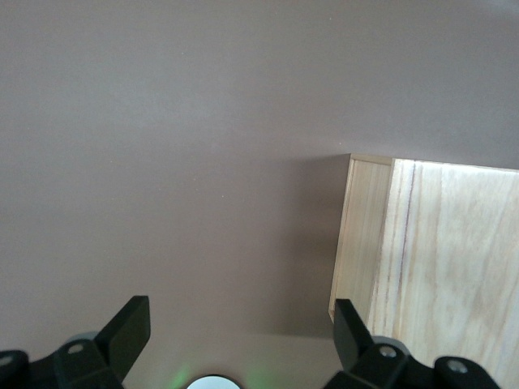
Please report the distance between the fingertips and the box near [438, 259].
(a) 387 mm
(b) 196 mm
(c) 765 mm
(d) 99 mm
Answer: a
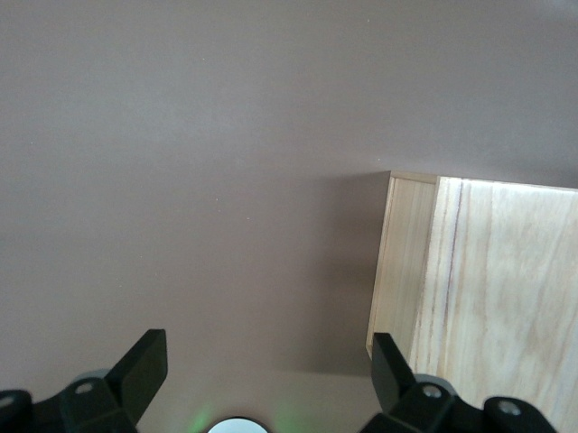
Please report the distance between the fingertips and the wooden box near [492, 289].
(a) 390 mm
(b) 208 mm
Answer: a
